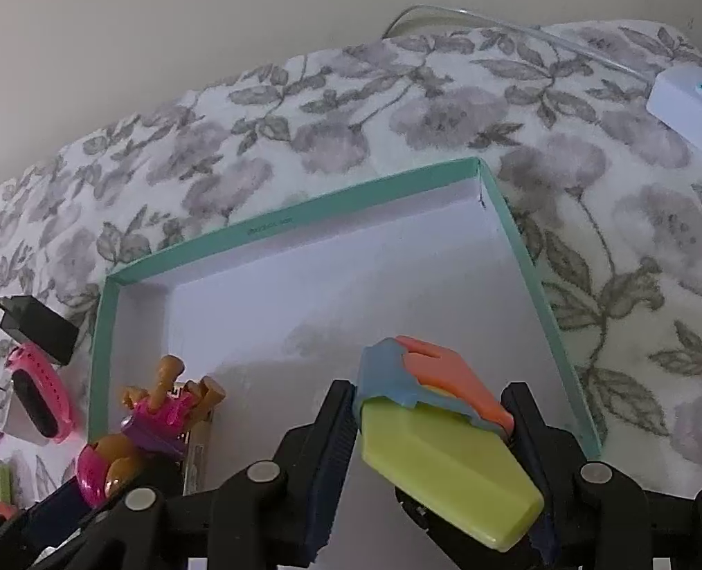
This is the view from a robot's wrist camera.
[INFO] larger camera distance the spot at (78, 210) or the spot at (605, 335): spot at (78, 210)
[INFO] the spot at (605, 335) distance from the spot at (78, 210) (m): 0.431
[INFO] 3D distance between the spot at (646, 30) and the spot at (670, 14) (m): 0.074
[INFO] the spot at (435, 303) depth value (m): 0.201
